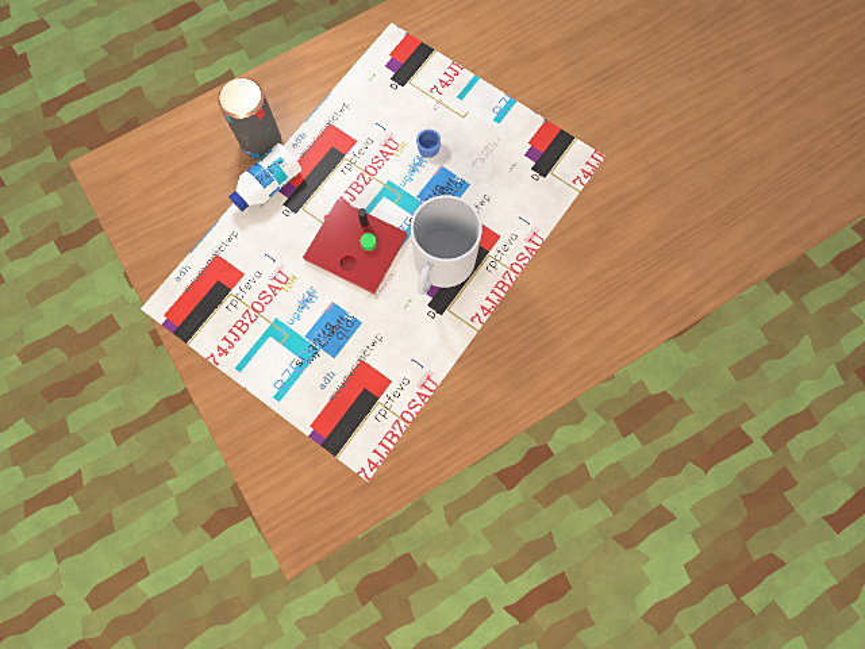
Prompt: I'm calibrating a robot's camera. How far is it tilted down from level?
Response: 75 degrees

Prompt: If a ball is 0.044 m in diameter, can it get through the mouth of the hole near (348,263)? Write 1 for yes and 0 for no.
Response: 0

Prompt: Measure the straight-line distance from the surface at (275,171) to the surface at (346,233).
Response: 0.140 m

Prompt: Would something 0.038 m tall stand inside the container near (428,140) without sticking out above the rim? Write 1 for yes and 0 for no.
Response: 0

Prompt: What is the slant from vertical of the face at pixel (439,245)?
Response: 90 degrees

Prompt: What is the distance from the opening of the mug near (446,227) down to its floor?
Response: 0.112 m

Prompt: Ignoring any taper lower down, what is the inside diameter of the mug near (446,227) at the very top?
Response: 0.090 m

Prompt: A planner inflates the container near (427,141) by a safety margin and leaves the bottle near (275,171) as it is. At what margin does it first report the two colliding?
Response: 0.183 m

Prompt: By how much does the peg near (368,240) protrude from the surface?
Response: 0.013 m

